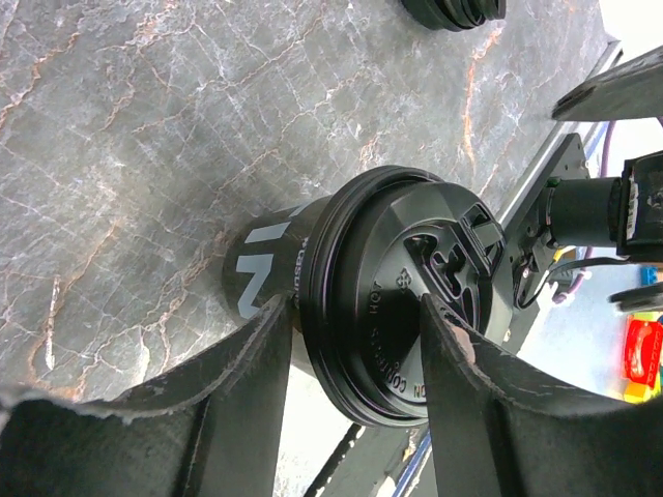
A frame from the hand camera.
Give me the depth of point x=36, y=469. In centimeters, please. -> 3.8
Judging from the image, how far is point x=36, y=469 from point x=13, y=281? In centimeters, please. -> 15.2
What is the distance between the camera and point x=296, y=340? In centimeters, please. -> 14.4
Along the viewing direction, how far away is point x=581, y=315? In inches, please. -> 19.5
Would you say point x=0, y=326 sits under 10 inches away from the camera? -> yes
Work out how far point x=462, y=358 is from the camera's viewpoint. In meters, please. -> 0.090
